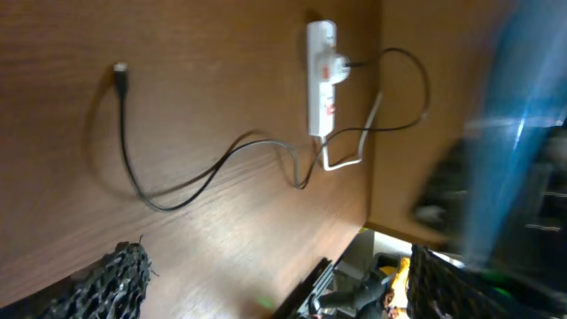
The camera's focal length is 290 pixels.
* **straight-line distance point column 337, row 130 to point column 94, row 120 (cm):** 51.1
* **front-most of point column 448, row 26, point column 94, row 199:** point column 94, row 199
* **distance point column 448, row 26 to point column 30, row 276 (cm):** 89.7
